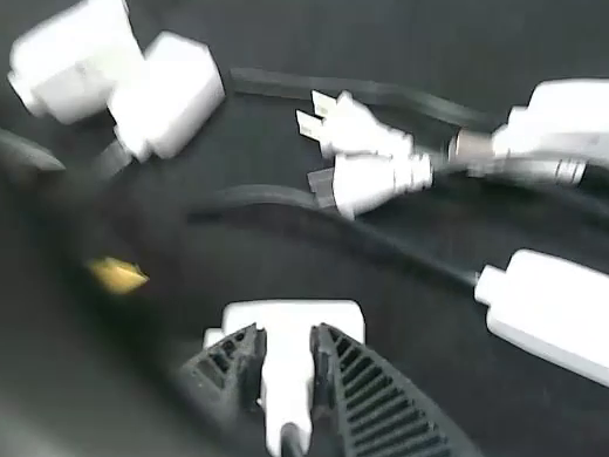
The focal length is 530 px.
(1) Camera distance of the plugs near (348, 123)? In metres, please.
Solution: 0.223 metres
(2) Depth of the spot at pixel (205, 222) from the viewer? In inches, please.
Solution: 8.7 inches
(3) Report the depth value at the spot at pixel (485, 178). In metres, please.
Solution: 0.214 metres
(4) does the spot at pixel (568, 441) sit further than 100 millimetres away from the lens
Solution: Yes
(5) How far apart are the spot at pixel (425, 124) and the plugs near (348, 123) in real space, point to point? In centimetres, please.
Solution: 3.3 centimetres
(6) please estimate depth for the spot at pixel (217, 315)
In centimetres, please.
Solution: 20.6 centimetres
